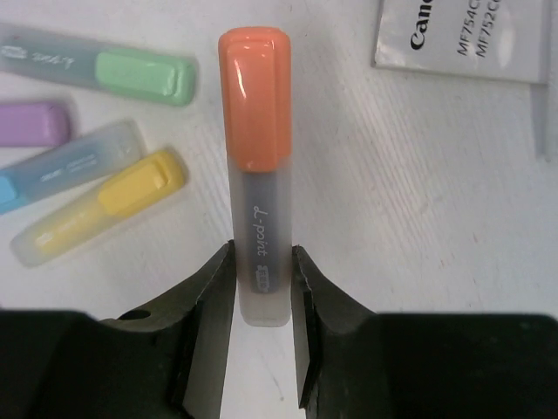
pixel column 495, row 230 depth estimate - 181 mm
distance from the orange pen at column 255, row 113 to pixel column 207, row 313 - 60 mm
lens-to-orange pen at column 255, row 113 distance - 105 mm
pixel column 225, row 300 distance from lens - 111 mm
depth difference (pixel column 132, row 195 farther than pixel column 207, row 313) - 100 mm
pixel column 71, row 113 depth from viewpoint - 191 mm
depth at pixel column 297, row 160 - 183 mm
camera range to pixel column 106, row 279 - 217 mm
